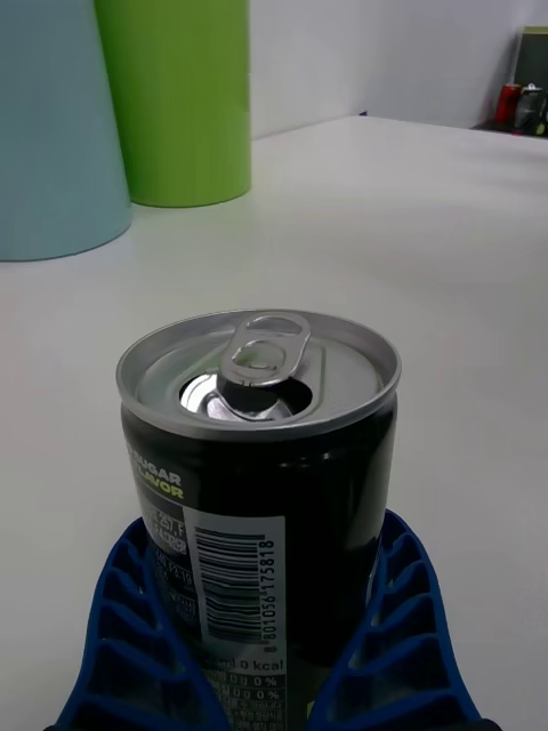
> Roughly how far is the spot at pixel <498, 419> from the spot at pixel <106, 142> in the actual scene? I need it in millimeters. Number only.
359
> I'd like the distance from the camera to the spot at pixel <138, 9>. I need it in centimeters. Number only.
36.3
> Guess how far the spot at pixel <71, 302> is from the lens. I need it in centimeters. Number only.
31.8
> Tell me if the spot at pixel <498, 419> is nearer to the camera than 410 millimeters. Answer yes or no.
Yes.
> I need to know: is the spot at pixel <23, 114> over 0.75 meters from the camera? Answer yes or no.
No.
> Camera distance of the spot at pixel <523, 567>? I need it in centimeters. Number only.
16.4
